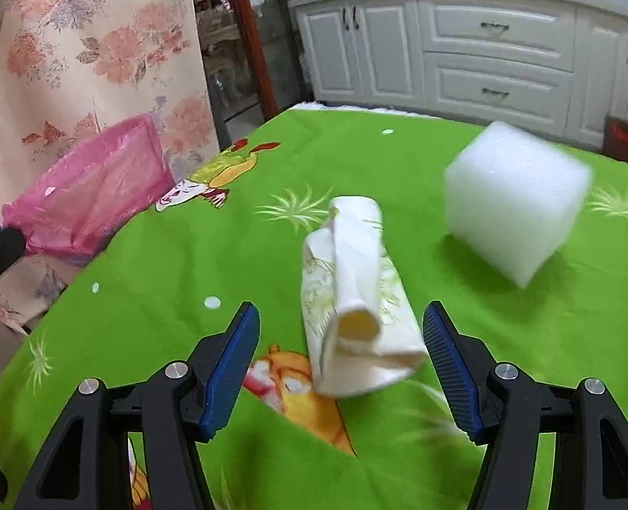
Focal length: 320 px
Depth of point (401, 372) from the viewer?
The camera is 13.0 centimeters from point (401, 372).
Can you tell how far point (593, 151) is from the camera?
Point (593, 151) sits about 97.9 centimeters away.
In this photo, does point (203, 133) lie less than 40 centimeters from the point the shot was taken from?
No
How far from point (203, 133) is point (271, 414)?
About 63.6 centimeters, straight-line.
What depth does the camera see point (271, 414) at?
It's about 13.7 centimeters away.
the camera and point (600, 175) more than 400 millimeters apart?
No
